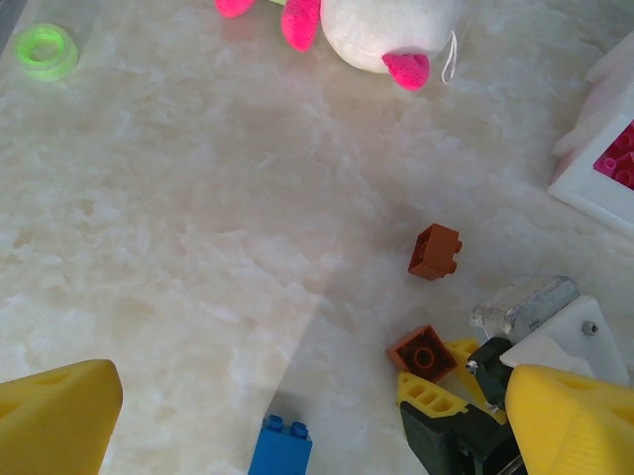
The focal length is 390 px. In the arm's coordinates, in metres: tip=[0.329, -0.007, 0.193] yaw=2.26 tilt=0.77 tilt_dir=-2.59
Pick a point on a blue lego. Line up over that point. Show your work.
Blue lego: pixel (282, 447)
Where the gripper would land: (277, 370)
Offset right in the picture ≈ 0.002 m
Offset up in the picture ≈ -0.043 m
Picture right, in the arm's axes = (cos(yaw), sin(yaw)) = (cos(2.26), sin(2.26)) = (-0.636, 0.772)
Picture up, in the arm's axes = (-sin(yaw), cos(yaw)) = (-0.772, -0.636)
Move = offset right * picture right + offset up * picture up = 0.002 * (-0.636, 0.772) + (-0.043) * (-0.772, -0.636) = (0.032, 0.029) m
Goal = tip + move = (0.329, -0.007) + (0.032, 0.029) = (0.361, 0.022) m
Distance to move = sqrt(0.032^2 + 0.029^2) = 0.043 m
Lined up before the move (within 0.02 m)? 0.043 >= 0.02, so no
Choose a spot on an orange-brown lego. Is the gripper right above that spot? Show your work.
Orange-brown lego: pixel (432, 261)
Where the gripper would land: (277, 370)
Offset right in the picture ≈ 0.101 m
Offset up in the picture ≈ 0.070 m
Picture right, in the arm's axes = (cos(yaw), sin(yaw)) = (cos(2.26), sin(2.26)) = (-0.636, 0.772)
Picture up, in the arm's axes = (-sin(yaw), cos(yaw)) = (-0.772, -0.636)
Move = offset right * picture right + offset up * picture up = 0.101 * (-0.636, 0.772) + 0.070 * (-0.772, -0.636) = (-0.118, 0.033) m
Goal = tip + move = (0.329, -0.007) + (-0.118, 0.033) = (0.211, 0.026) m
Distance to move = sqrt((-0.118)^2 + 0.033^2) = 0.123 m
Lined up (within 0.02 m)? 0.123 >= 0.02, so no
